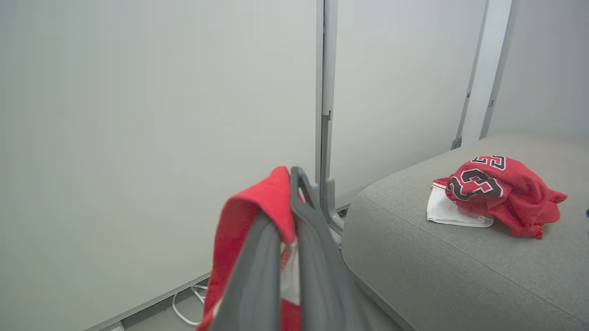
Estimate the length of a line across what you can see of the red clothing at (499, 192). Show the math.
Real size ≈ 10.3 cm
Edge pixels: (489, 214), (516, 161)
Apparent size = sqrt((516 - 489)^2 + (214 - 161)^2) = 59 px
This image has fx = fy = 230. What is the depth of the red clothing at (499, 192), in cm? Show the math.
Depth = focal length * real size / apparent size = 230 * 10.3 / 59 = 40.2 cm
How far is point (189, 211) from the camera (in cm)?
59.1
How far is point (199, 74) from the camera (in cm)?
50.9
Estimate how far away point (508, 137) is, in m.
0.876
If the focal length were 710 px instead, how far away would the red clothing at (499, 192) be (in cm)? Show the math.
Depth = focal length * real size / apparent size = 710 * 10.3 / 59 = 123.9 cm
